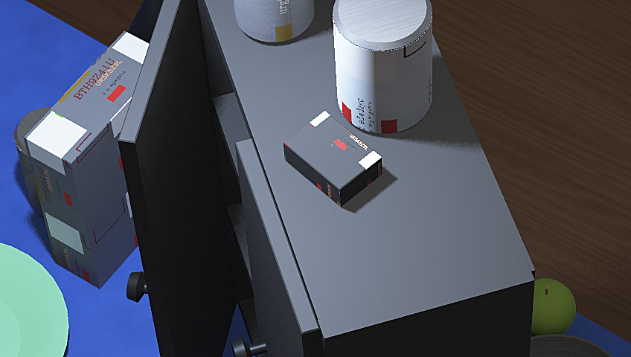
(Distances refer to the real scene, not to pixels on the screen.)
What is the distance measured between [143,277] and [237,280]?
256mm

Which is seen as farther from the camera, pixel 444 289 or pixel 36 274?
pixel 36 274

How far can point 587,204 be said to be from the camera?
10.418ft

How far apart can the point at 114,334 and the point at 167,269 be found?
1.144 feet

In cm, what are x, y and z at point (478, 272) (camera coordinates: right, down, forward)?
(12.1, 6.9, 157.8)

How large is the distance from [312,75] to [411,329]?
0.783 ft

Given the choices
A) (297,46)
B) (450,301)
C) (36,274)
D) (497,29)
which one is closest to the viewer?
(450,301)

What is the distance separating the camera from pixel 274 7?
5.495 feet

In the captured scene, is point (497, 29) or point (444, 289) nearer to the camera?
point (444, 289)

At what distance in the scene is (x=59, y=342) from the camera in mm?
2145

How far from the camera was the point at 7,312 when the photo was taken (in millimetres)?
2187

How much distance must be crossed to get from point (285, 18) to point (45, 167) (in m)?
0.463

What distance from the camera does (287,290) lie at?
62.06 inches

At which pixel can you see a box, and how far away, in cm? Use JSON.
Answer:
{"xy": [88, 166], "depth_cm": 206.0}

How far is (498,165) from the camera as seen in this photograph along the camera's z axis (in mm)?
3225

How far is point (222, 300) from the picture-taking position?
210.7 centimetres

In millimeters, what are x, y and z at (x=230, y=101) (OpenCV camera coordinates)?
(-76, -68, 1896)

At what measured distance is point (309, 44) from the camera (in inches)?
67.47
